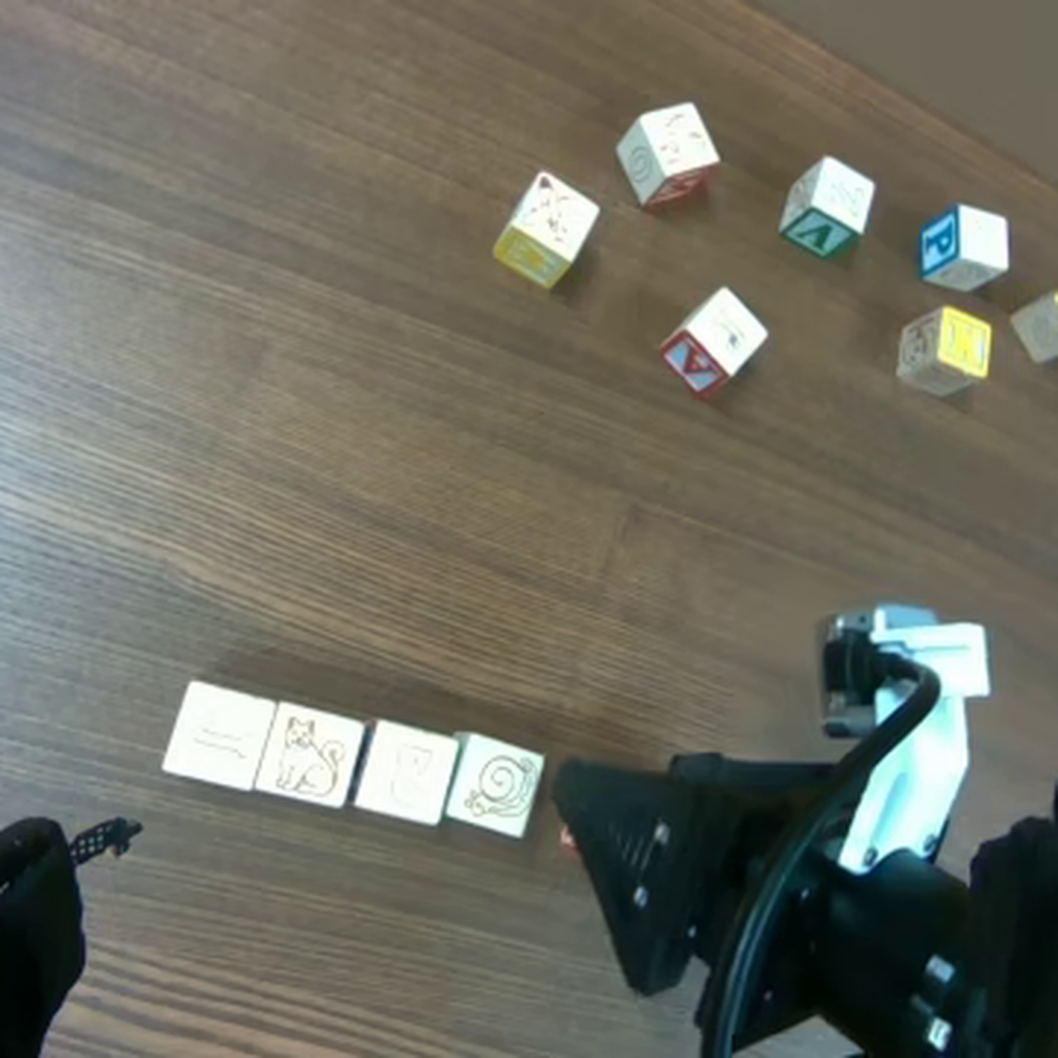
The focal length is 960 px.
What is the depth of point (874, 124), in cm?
50.3
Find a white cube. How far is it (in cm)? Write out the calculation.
Position in the image: (501, 768)
Edge pixels: (480, 824), (504, 745)
Size in the image = sqrt((504 - 480)^2 + (824 - 745)^2) = 83 px
True size ≈ 2.8 cm
Distance from the camera = focal length * true size / size in the image = 960 * 2.8 / 83 = 32.4 cm
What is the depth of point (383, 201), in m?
0.399
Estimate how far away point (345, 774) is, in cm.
32.2
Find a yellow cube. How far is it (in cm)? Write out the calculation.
Position in the image: (944, 339)
Edge pixels: (902, 335), (984, 368)
Size in the image = sqrt((984 - 902)^2 + (368 - 335)^2) = 88 px
True size ≈ 4.1 cm
Distance from the camera = focal length * true size / size in the image = 960 * 4.1 / 88 = 44.7 cm
